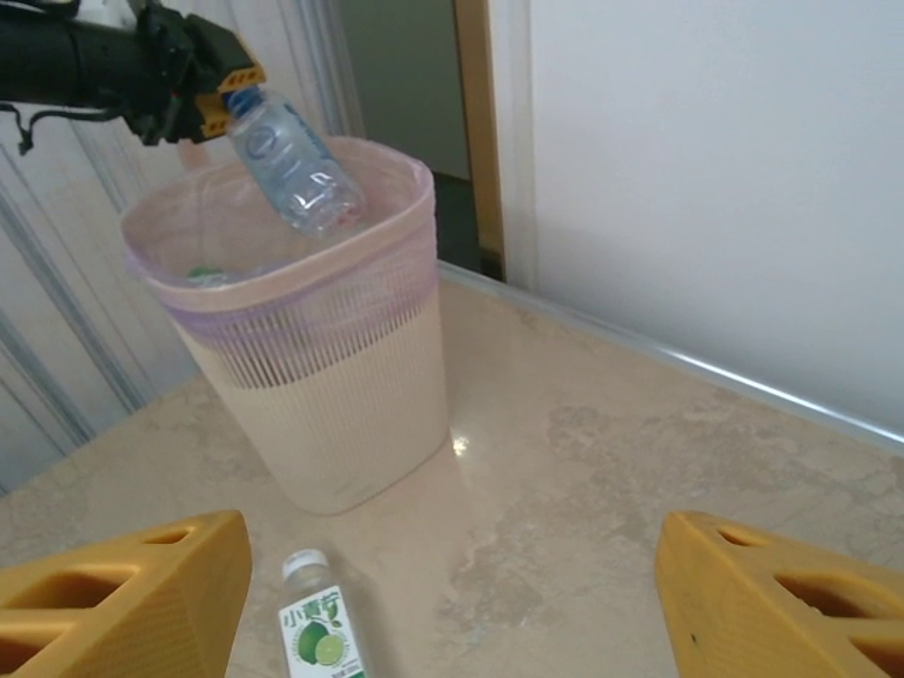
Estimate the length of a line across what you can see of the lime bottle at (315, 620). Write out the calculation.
Actual size ≈ 5.4 cm
Edges: (281, 633), (347, 610)
Size in pixels = sqrt((347 - 281)^2 + (633 - 610)^2) = 70 px
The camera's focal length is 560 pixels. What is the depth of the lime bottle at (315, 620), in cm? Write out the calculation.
Distance = focal length * actual size / size in pixels = 560 * 5.4 / 70 = 43.2 cm
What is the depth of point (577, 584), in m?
0.492
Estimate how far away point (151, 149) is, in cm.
70.8
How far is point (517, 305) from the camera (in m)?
0.825
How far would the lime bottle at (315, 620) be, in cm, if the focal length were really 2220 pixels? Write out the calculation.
Distance = focal length * actual size / size in pixels = 2220 * 5.4 / 70 = 171.3 cm
